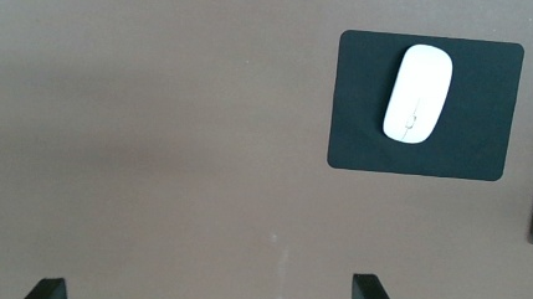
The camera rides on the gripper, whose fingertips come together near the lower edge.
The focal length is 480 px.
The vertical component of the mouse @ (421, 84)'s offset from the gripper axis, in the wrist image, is 50 mm up.
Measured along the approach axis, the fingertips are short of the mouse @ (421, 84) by 374 mm.
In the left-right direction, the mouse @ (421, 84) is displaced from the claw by 208 mm to the right.
